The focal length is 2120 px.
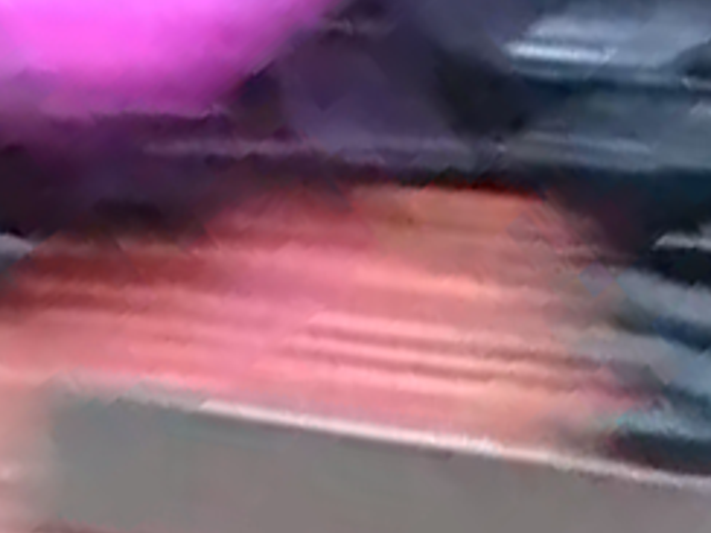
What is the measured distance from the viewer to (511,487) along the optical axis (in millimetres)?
502

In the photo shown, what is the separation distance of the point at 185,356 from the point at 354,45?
150 mm

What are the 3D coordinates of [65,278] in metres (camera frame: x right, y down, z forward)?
(-0.078, 0.003, 0.565)

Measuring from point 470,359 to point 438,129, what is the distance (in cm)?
8.1

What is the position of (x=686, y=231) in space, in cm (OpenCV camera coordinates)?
(8.7, -0.9, 56.5)

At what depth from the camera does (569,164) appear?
0.589 metres

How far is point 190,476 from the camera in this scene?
0.506 metres

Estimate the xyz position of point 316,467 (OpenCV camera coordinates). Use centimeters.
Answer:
(-0.9, 4.8, 50.7)

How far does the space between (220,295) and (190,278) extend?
1.0cm

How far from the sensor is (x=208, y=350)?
551mm

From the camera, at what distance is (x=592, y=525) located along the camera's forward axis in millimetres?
496

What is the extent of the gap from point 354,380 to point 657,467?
0.281 ft

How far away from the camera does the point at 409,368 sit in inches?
21.74

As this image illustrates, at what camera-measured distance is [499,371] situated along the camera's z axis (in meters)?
0.548

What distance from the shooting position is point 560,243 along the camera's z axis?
1.882 ft

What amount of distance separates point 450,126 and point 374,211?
3.6cm

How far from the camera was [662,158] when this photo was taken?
1.919 feet
